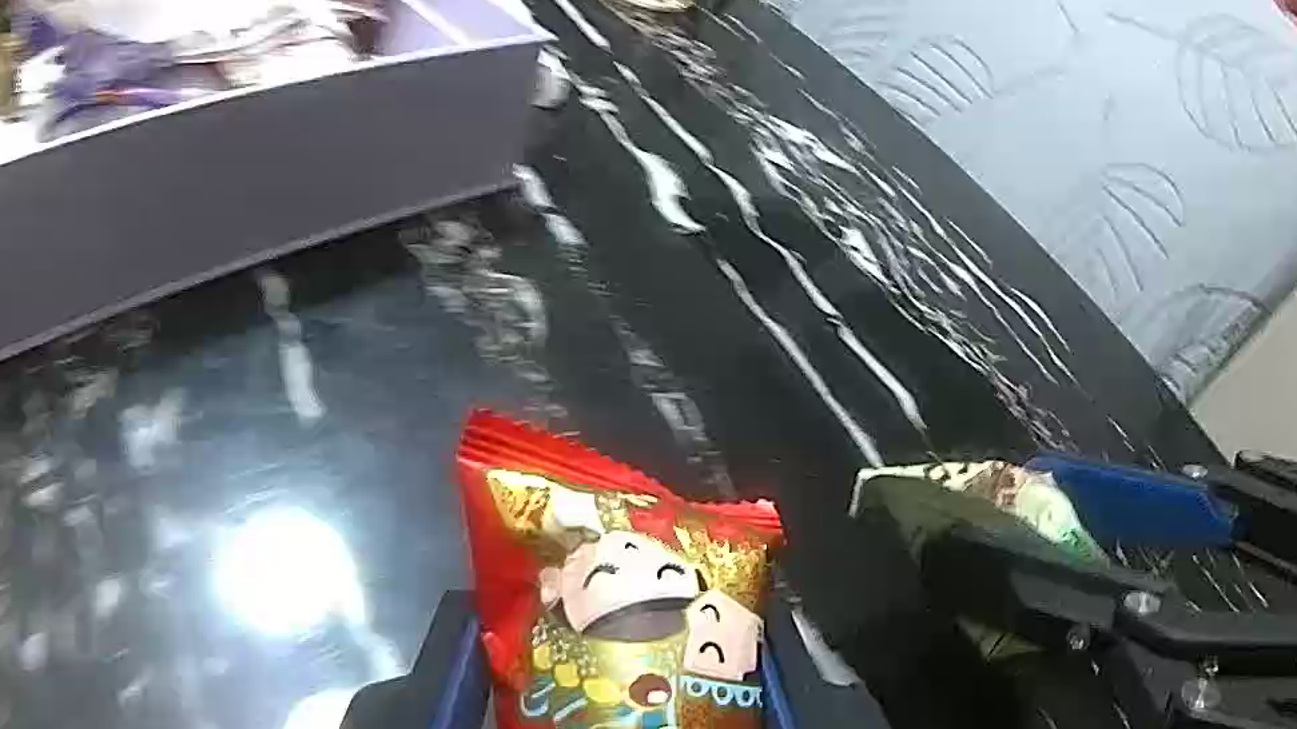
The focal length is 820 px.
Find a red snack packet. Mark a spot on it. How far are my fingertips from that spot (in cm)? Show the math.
Where the fingertips would meet: at (603, 618), depth ≈ 13.1 cm
Red snack packet: at (627, 649), depth ≈ 9.6 cm
Ahead = object depth - fingertip depth = 9.6 - 13.1 = -3.5 cm
Right of the fingertips ≈ 0.3 cm
Down from the fingertips ≈ -0.5 cm
Straight-line distance = sqrt(ahead^2 + right^2 + down^2) = sqrt((-3.5)^2 + 0.3^2 + (-0.5)^2) = 3.5 cm
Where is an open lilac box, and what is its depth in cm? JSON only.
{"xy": [183, 171], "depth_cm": 18.8}
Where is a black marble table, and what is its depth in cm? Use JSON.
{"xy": [78, 572], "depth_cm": 15.3}
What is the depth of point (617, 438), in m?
0.220
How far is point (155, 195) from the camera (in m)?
0.186
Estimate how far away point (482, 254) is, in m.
0.255
